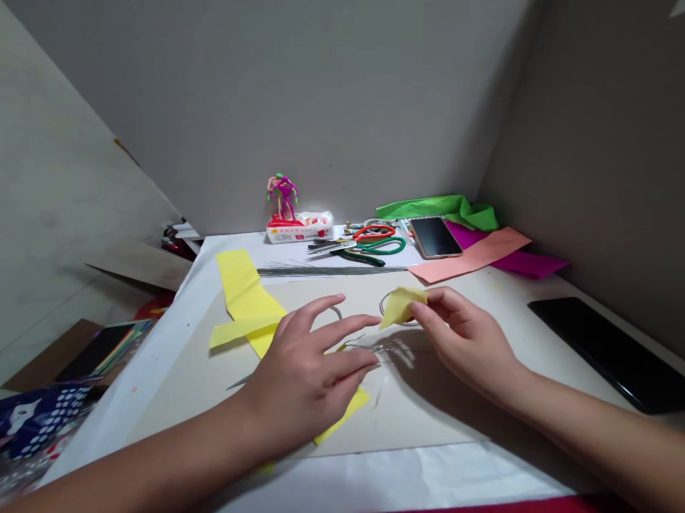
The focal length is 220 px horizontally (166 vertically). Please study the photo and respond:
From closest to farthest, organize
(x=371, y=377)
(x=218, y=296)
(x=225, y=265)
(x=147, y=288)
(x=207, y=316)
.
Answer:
1. (x=371, y=377)
2. (x=207, y=316)
3. (x=218, y=296)
4. (x=225, y=265)
5. (x=147, y=288)

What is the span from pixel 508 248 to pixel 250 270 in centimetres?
52.3

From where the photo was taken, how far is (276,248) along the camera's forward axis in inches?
22.06

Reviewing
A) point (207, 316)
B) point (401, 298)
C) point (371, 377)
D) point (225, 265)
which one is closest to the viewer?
point (401, 298)

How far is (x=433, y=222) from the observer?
732 mm

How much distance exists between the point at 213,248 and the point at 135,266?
1207mm

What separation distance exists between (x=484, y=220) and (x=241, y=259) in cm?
56.2

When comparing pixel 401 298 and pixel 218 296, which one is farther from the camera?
pixel 218 296

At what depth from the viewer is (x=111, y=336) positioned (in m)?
1.119

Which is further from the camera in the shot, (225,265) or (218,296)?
(225,265)

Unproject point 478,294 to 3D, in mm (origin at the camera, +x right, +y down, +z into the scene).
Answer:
(213, 78, 341)

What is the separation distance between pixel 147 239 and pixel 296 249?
5.423 ft

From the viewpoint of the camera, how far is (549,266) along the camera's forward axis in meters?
0.360

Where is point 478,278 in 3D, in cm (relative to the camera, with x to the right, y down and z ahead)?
(23.3, 4.9, 37.1)

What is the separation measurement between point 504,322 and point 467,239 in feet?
0.814

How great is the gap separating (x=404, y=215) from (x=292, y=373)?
551 millimetres

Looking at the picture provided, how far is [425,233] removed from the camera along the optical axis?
0.787 meters

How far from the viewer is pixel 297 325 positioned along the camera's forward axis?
0.188 meters

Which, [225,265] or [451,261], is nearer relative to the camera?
[451,261]

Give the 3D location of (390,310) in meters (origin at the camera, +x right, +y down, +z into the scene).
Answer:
(0.048, 0.072, 0.223)

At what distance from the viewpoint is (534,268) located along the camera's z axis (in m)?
0.365

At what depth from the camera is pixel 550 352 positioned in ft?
0.840

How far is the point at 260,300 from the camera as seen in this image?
387 millimetres
